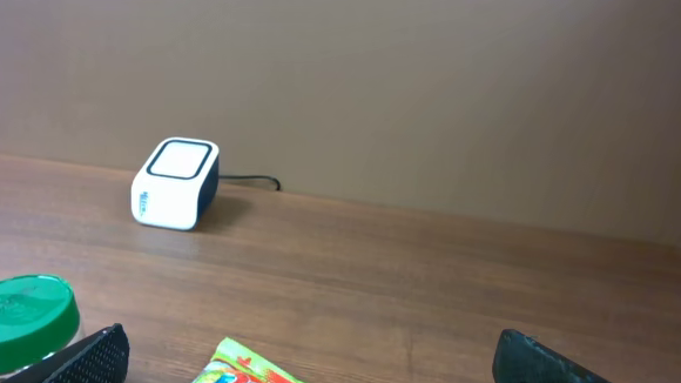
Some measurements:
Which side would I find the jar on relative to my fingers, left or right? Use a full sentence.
In this image, the jar sits on the gripper's left.
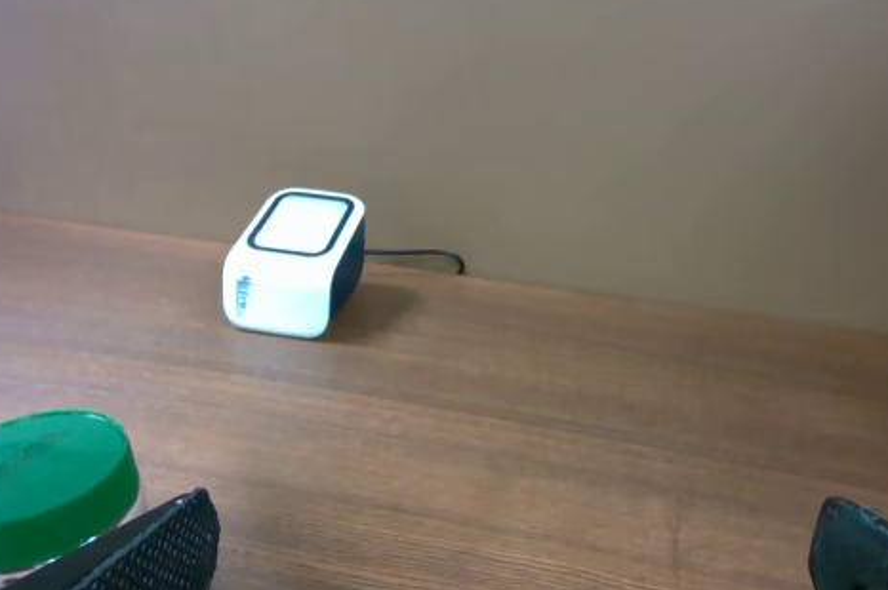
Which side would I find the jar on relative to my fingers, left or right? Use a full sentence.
In this image, the jar sits on the gripper's left.
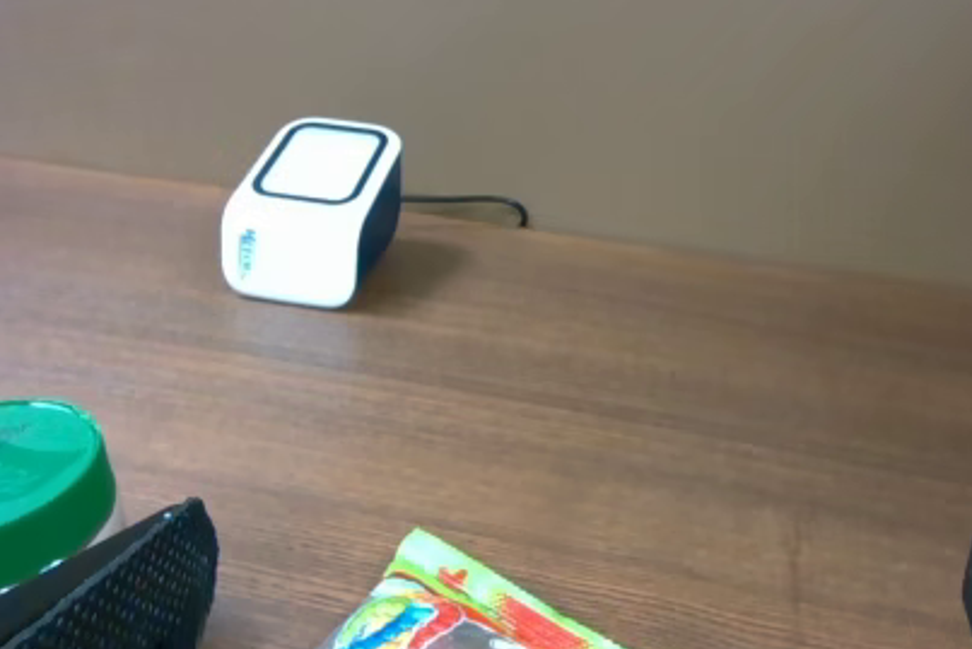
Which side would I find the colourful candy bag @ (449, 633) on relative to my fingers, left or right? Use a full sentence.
In this image, the colourful candy bag @ (449, 633) sits on the gripper's left.
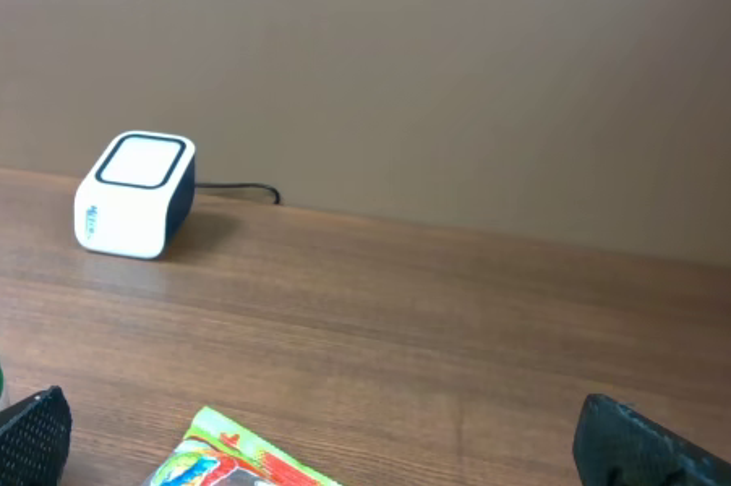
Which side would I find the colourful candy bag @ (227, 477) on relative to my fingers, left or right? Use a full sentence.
In this image, the colourful candy bag @ (227, 477) sits on the gripper's left.
